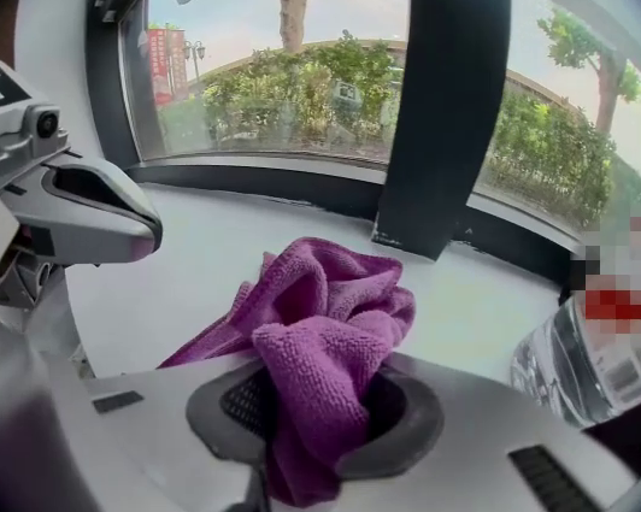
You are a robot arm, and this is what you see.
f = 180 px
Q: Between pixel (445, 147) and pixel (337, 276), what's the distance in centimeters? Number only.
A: 12.5
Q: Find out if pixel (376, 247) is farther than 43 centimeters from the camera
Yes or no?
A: no
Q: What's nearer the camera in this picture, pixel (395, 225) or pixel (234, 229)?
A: pixel (395, 225)
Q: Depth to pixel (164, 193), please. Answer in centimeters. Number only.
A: 32.2
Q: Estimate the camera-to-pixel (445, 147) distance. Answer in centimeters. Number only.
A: 10.8
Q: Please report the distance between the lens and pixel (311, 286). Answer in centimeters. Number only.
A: 9.3
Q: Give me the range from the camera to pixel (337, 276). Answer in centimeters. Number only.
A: 10.9
